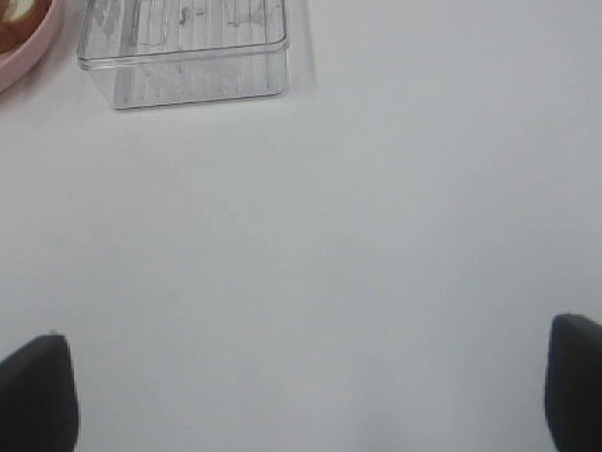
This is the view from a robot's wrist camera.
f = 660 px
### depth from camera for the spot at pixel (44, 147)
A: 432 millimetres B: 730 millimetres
A

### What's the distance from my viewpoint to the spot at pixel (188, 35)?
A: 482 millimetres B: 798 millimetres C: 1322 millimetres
A

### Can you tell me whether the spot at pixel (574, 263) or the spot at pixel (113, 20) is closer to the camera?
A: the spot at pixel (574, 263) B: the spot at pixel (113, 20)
A

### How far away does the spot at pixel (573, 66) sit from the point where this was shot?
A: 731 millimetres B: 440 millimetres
B

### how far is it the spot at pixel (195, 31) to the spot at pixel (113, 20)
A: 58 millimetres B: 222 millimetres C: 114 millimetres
A

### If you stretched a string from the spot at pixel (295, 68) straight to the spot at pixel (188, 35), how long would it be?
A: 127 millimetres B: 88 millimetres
B

